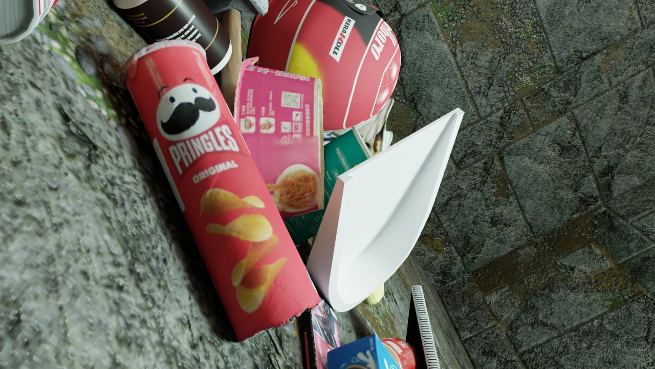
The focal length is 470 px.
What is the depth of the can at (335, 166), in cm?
60.8
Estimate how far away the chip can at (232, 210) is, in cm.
36.8
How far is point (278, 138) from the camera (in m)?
0.456
